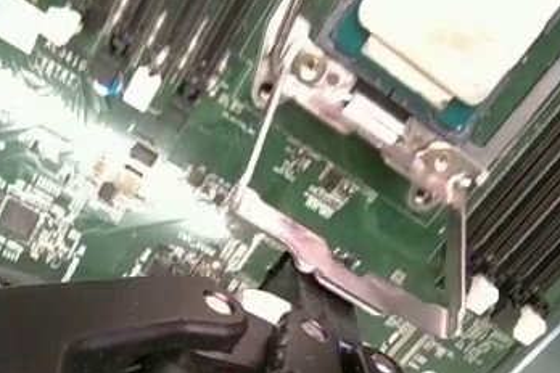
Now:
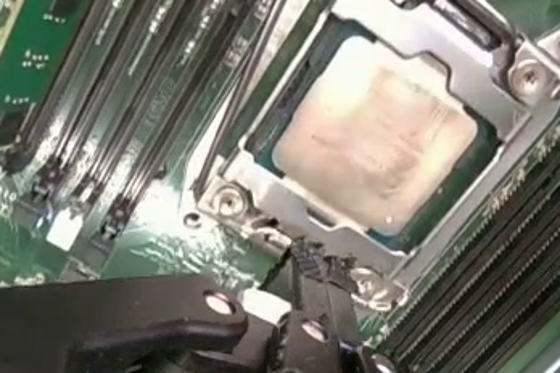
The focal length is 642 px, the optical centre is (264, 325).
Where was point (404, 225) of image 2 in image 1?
[489, 94]
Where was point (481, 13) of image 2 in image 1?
out of view
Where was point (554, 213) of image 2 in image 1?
out of view
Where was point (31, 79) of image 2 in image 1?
out of view
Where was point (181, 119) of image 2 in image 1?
out of view
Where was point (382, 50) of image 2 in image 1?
out of view
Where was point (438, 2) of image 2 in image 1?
out of view
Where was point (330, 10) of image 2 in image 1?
out of view
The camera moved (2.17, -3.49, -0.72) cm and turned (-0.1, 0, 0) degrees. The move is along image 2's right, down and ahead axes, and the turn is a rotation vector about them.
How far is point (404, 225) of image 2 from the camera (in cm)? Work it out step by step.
Same point in image 1: (489, 94)
Lens distortion: small
Corrected for the turn = (489, 94) rotated by (0.1, 0, 0) degrees = (489, 93)
Shift in y = 93 - 225 = -132 px
Pixels from centre = 93 - 325 = -232 px
Depth = (focal length * move down - pixels from centre * move ahead) / shift = (642 * (-3.49) - (-232) * (-0.72)) / (-132) = (-2240.58 - 167.04) / (-132) = -2407.62 / (-132) = 18.2 cm
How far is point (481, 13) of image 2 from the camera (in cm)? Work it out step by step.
Same point in image 1: out of view, so can't triangulate
Estimated depth ≈ 15.4 cm
